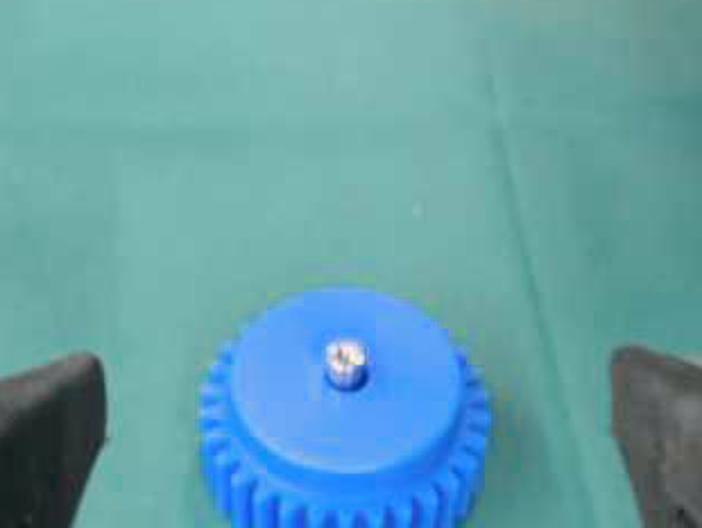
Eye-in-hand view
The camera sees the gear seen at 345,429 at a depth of 43.1 centimetres.
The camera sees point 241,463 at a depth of 43.9 centimetres.
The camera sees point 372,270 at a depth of 52.0 centimetres.
